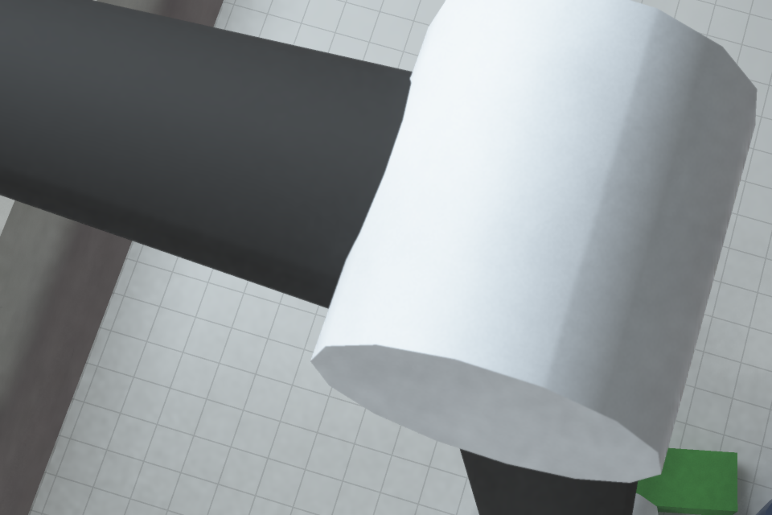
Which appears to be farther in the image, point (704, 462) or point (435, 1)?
point (435, 1)

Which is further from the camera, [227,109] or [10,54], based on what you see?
[10,54]

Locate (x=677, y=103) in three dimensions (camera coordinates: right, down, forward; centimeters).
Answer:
(7.2, -3.8, 37.4)

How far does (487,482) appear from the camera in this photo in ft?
1.835

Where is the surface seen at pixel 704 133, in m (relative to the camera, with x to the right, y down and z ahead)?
(0.079, -0.031, 0.378)

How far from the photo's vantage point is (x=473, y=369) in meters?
0.351

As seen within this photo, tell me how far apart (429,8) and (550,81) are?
81.3 centimetres

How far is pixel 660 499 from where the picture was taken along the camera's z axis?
3.365ft

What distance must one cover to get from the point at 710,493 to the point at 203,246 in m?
0.665

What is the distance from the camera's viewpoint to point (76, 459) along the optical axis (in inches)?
41.55

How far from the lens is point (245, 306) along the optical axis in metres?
1.092

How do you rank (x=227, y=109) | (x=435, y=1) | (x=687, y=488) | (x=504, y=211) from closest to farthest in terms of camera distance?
1. (x=504, y=211)
2. (x=227, y=109)
3. (x=687, y=488)
4. (x=435, y=1)

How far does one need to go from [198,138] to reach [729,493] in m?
0.690

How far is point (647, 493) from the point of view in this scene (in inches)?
40.43

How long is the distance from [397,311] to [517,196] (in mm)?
39

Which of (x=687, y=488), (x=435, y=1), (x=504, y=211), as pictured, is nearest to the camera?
(x=504, y=211)

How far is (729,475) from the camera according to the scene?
1.031 m

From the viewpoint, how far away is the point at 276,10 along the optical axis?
116.8cm

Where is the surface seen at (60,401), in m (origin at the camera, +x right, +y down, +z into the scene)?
(-0.259, 0.115, 1.212)

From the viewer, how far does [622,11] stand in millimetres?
376

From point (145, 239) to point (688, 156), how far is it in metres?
0.174

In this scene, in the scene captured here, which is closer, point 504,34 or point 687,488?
point 504,34

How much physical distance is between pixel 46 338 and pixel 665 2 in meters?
0.533
